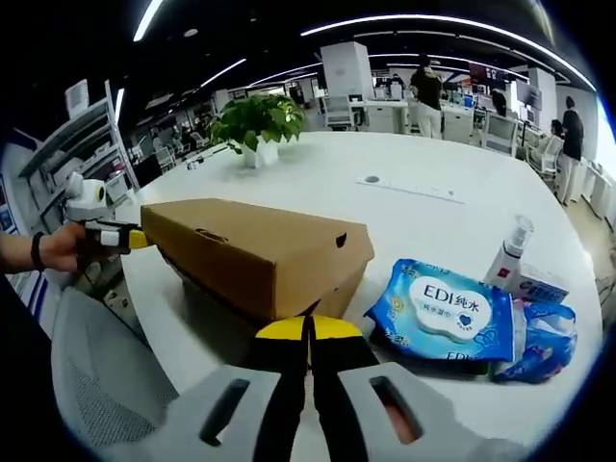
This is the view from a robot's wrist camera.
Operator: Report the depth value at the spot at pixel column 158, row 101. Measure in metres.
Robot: ~3.73 metres
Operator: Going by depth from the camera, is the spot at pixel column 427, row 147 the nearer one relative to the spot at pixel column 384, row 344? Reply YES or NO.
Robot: NO
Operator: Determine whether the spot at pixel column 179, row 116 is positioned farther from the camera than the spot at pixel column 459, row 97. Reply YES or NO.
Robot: YES
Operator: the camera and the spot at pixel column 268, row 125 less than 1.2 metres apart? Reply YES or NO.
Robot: YES
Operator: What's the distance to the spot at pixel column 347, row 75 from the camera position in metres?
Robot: ~4.02 metres
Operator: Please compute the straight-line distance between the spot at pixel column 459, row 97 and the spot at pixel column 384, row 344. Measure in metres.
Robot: ~5.69 metres
